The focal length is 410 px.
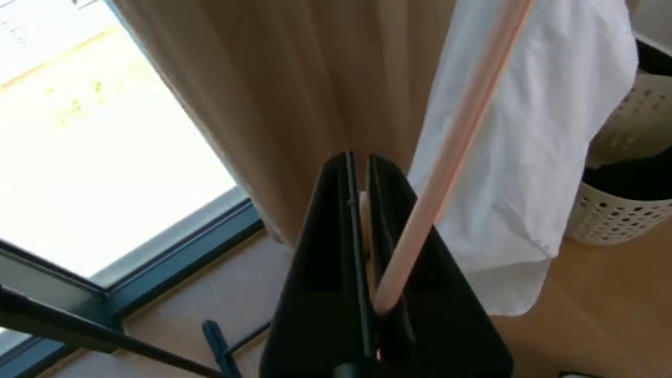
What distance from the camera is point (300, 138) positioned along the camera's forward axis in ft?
3.160

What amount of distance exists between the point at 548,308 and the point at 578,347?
0.110 meters

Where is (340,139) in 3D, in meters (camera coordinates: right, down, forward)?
(0.012, -0.128, 1.064)

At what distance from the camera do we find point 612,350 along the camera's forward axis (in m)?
1.018

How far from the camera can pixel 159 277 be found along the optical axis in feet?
4.416

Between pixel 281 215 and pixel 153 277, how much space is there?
1.916 ft

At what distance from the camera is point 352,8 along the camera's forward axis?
30.93 inches

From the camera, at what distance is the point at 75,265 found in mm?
1301

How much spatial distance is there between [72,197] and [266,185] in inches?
23.27

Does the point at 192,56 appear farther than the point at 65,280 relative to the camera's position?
No

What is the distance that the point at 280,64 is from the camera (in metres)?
0.783

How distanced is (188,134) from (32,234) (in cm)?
51.7

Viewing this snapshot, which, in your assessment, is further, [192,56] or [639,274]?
[639,274]

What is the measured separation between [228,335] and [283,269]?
257 millimetres

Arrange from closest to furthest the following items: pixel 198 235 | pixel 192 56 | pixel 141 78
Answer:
pixel 192 56
pixel 141 78
pixel 198 235

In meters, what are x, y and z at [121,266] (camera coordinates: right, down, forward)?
(-0.731, 0.265, 1.371)

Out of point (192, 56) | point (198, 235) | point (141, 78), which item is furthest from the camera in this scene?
point (198, 235)

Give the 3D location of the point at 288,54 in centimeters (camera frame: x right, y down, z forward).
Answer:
(-9.1, -25.6, 77.0)

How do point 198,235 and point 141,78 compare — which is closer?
point 141,78

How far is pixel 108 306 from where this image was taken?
134.2 cm

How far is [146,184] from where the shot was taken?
1.246 meters

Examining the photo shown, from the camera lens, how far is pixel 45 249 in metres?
1.197

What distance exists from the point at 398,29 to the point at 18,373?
1541 millimetres
